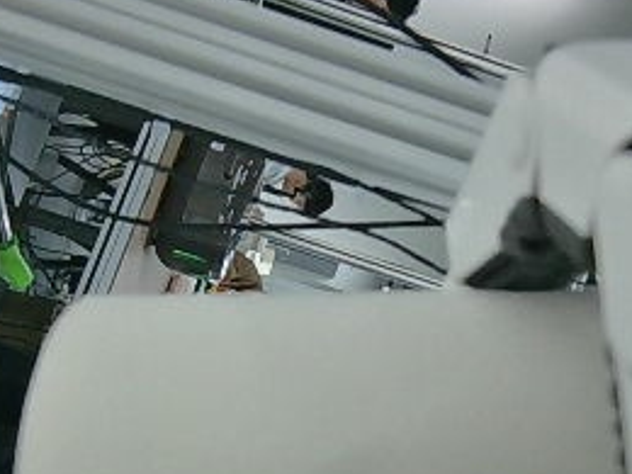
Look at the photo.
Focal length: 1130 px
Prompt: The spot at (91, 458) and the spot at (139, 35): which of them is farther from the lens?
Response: the spot at (139, 35)

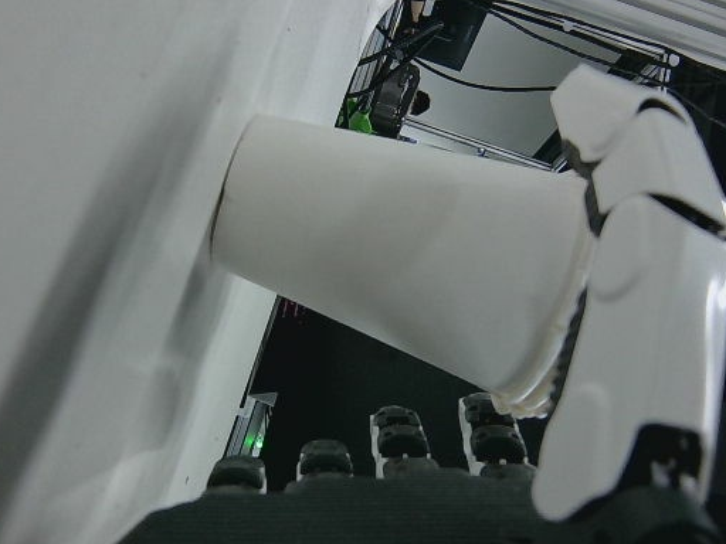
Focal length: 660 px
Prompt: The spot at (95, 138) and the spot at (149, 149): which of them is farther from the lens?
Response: the spot at (149, 149)

